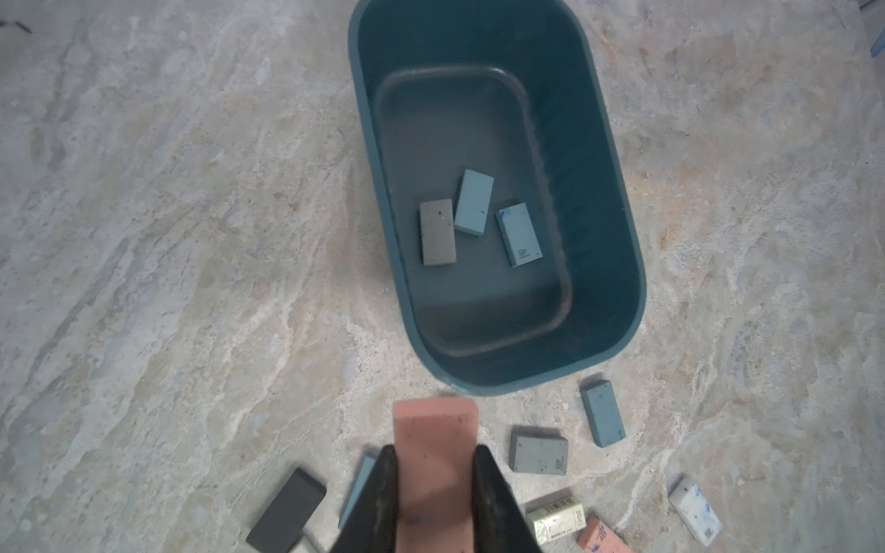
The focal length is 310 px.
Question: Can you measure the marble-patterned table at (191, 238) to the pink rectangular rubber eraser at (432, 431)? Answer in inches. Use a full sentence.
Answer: Measured in 3D, the distance from the marble-patterned table at (191, 238) to the pink rectangular rubber eraser at (432, 431) is 8.3 in.

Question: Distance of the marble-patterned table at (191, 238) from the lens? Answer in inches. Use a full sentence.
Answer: The distance from the camera to the marble-patterned table at (191, 238) is 8.1 in.

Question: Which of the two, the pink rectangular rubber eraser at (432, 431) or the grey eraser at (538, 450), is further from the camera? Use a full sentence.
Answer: Of the pink rectangular rubber eraser at (432, 431) and the grey eraser at (538, 450), the one farther from the camera is the grey eraser.

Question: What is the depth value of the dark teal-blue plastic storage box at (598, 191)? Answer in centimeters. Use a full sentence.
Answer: The depth of the dark teal-blue plastic storage box at (598, 191) is 22.1 cm.

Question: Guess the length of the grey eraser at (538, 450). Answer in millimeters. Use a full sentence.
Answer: Based on the photo, the length of the grey eraser at (538, 450) is estimated at 46 mm.

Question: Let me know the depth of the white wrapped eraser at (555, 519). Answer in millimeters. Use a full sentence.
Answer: The z-distance from the camera to the white wrapped eraser at (555, 519) is 229 mm.

